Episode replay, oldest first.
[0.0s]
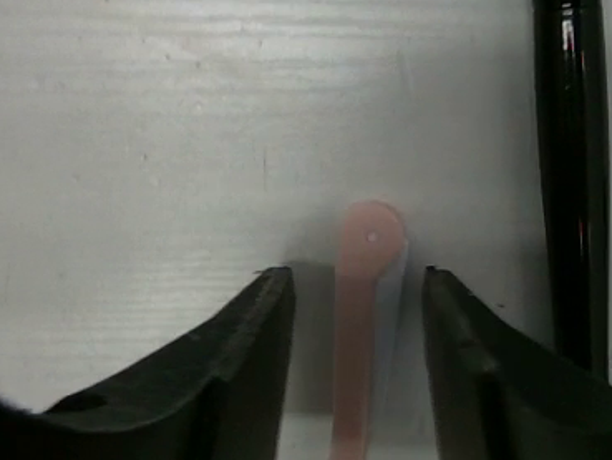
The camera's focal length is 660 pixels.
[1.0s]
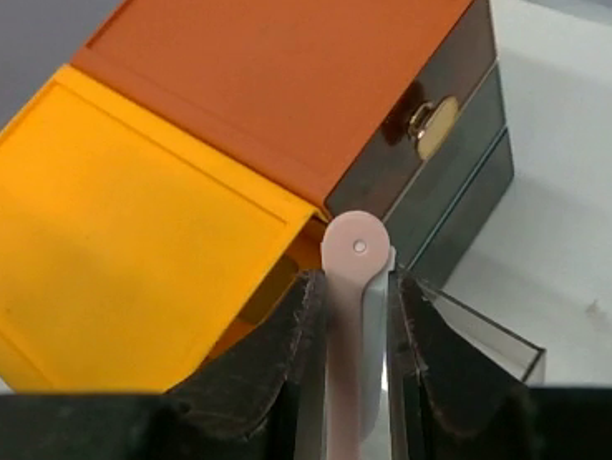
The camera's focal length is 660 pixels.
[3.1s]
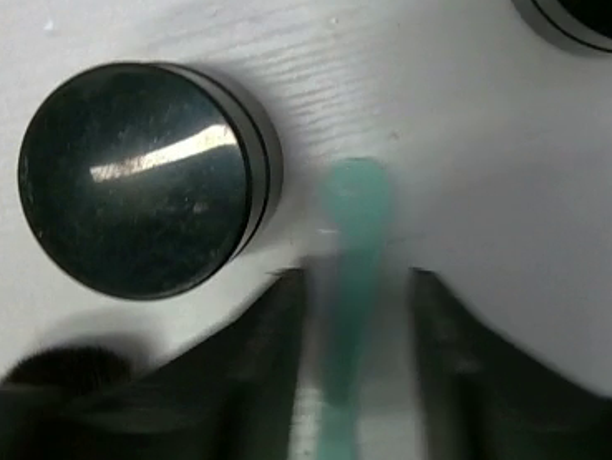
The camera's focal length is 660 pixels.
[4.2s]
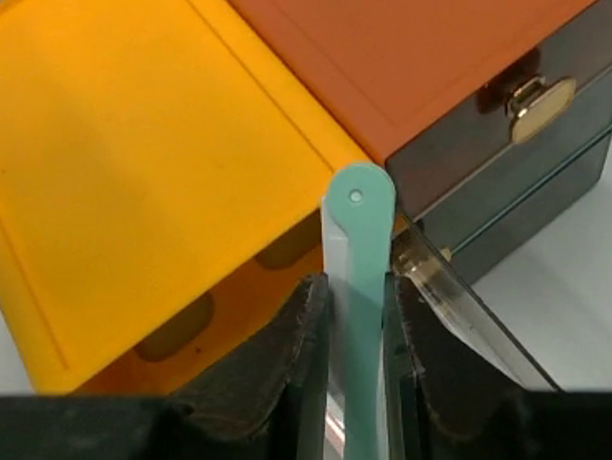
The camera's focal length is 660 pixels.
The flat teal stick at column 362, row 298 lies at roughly 15.1 cm from the camera.
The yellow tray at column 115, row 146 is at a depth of 31.2 cm.
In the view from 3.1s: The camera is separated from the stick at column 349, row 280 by 15.3 cm.
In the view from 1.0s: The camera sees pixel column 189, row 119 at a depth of 38.9 cm.
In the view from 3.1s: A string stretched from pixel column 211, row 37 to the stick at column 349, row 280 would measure 6.3 cm.
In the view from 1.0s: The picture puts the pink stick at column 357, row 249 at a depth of 14.9 cm.
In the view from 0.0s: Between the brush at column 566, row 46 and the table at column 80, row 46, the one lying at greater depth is the table.
